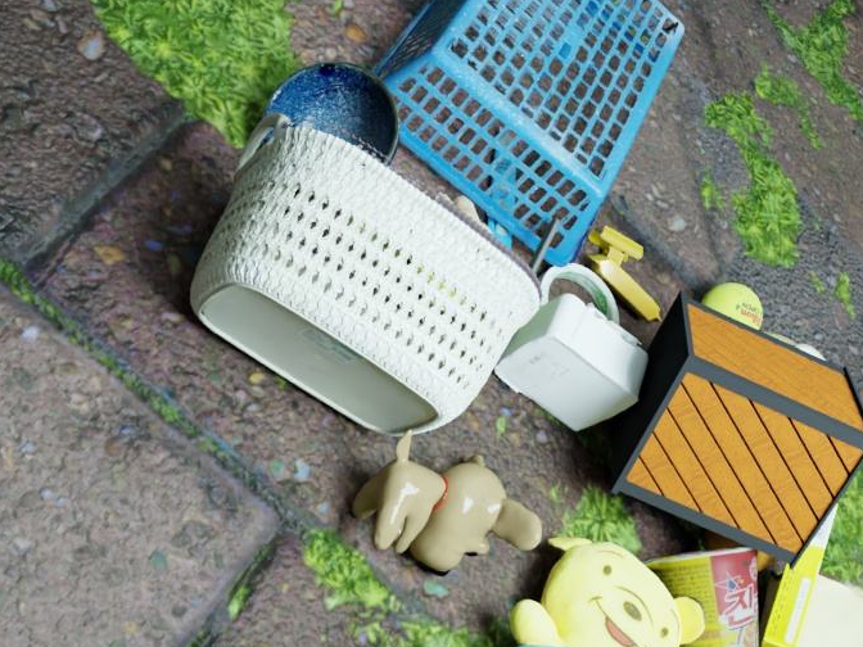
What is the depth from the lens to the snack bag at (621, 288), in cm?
115.7
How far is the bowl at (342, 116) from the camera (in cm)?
98.0
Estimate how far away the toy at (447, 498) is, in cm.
89.5
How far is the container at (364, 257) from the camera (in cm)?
87.7
